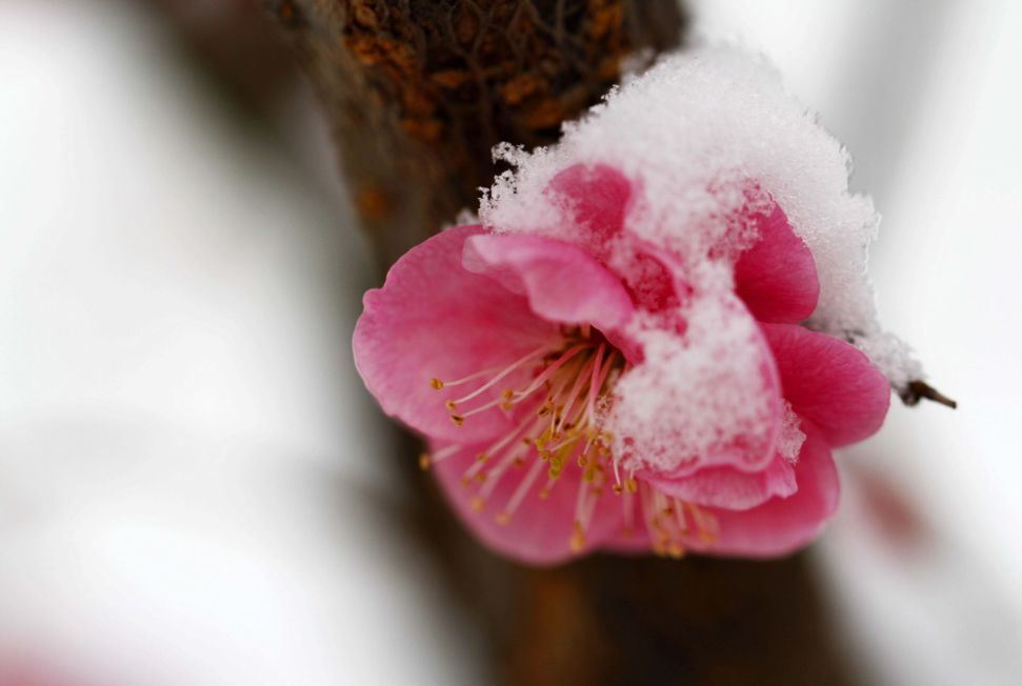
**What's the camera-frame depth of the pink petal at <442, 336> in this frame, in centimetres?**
5.5

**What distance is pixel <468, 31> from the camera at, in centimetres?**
5.3

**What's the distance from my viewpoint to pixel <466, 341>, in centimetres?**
5.6

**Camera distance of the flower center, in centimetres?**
5.8

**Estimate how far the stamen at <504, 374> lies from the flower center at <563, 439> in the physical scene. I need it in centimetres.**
0.4

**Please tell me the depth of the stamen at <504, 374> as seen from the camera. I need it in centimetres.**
5.6

